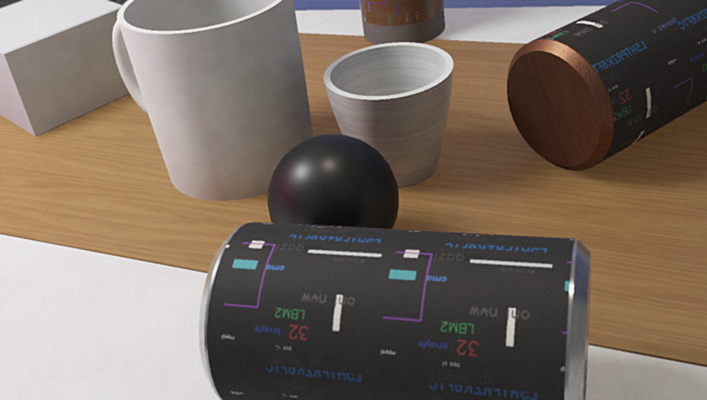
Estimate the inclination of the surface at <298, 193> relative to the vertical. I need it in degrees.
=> 40
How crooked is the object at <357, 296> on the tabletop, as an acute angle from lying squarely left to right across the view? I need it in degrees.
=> 15
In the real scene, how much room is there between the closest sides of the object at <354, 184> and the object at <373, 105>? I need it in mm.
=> 17
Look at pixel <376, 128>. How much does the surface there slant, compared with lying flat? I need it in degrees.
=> 80
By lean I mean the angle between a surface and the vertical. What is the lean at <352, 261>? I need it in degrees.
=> 80
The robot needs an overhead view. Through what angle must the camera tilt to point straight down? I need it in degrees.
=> 57
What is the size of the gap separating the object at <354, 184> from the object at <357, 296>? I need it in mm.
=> 18
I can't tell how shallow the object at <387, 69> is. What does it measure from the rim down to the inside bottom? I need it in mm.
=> 48
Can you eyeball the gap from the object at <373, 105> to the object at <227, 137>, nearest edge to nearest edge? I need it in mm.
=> 16
